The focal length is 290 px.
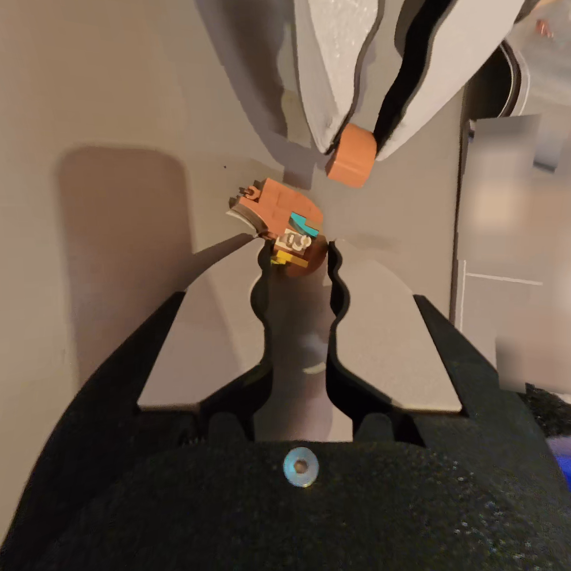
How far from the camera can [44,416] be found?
4.92 inches

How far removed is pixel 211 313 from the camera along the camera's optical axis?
0.287 feet

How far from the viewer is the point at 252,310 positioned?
3.47 inches

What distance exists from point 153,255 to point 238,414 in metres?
0.087

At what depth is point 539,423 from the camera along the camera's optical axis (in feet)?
0.722

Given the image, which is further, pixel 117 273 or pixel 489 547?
pixel 117 273

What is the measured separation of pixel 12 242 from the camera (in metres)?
0.118

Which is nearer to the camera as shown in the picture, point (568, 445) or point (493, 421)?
point (493, 421)

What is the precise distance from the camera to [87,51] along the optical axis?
12.0cm

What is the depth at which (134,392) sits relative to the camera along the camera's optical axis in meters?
0.068

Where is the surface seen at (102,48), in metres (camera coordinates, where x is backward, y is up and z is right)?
(-0.121, 0.101, -0.078)

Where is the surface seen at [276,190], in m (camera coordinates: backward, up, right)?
(-0.133, 0.045, -0.004)

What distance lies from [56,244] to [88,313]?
0.030 m

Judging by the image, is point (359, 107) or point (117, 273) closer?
point (117, 273)

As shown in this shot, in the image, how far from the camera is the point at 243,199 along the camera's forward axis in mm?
128

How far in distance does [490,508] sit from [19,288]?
15.6 centimetres

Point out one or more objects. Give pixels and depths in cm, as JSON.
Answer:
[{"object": "grey table", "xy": [63, 65], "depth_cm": 11.8}]

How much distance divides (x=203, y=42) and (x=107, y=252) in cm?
10.7
